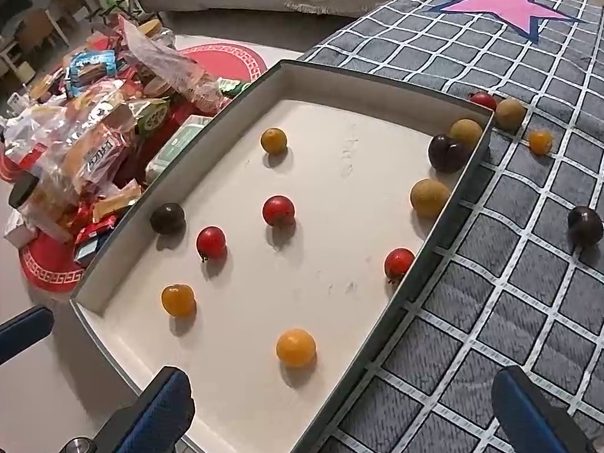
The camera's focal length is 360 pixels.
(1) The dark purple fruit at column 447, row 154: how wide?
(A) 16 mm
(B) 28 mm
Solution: B
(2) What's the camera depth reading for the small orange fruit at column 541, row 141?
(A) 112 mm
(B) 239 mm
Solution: B
